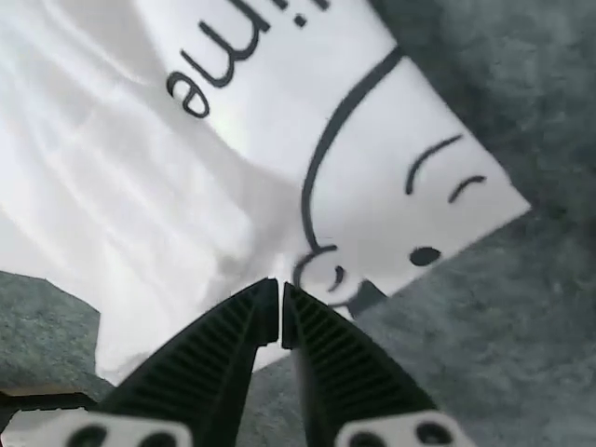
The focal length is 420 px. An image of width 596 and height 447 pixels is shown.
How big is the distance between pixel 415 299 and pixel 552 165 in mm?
71

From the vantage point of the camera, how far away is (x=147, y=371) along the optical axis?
89mm

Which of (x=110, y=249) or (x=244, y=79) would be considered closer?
(x=244, y=79)

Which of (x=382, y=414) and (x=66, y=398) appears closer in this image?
(x=382, y=414)

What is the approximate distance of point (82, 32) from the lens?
128 mm

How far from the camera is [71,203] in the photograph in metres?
0.166

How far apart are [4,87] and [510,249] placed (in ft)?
0.606

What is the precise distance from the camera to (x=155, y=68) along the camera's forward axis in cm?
13.0

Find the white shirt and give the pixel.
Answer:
(186,186)

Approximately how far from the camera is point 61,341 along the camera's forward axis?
0.700 feet

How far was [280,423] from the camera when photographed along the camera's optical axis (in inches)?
9.06

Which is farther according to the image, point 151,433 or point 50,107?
point 50,107

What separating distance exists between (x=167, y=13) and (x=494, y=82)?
0.096m

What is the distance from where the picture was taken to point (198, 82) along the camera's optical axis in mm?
128

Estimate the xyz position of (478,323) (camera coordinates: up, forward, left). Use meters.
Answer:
(-0.041, 0.175, -0.071)

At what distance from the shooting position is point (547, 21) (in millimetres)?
114

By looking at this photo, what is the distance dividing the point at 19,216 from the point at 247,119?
11.2 cm

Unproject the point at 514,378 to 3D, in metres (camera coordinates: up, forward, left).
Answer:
(-0.070, 0.191, -0.094)
